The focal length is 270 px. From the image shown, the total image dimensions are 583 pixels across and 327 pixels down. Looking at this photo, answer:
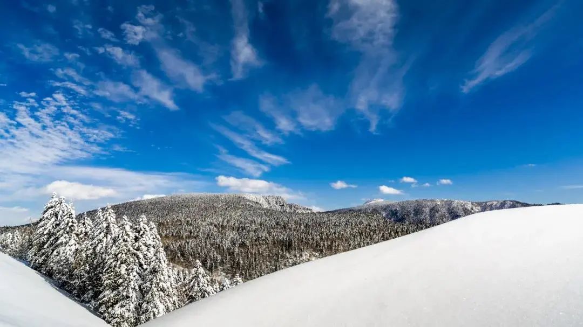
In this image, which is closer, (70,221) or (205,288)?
(70,221)

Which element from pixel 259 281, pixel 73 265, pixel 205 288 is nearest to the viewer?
pixel 259 281

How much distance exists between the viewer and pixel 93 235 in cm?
2619

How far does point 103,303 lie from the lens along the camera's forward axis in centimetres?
2178

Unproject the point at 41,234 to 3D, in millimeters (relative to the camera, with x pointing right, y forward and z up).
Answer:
(-26067, 27938, -7383)

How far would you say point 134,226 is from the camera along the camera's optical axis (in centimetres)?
2488

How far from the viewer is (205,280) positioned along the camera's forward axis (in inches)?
1714

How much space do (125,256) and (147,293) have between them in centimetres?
410

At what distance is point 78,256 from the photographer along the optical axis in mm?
27281

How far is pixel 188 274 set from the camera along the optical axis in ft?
176

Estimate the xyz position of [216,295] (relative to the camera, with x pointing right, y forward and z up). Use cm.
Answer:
(-333, 1184, -585)

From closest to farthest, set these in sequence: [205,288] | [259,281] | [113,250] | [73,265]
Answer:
[259,281]
[113,250]
[73,265]
[205,288]

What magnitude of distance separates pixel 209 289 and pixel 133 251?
22451 mm

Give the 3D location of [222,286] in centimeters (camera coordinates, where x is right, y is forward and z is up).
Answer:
(-1352, 5216, -2410)

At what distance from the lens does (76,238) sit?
1129 inches

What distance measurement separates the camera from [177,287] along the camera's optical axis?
2163 inches

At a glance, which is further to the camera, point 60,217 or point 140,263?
point 60,217

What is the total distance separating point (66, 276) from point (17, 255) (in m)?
53.7

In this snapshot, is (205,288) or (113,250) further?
(205,288)

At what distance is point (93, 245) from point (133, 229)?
16.5 feet

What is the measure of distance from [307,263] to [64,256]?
28291mm

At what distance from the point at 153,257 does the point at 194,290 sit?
21.6 meters

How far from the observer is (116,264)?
22.2 m
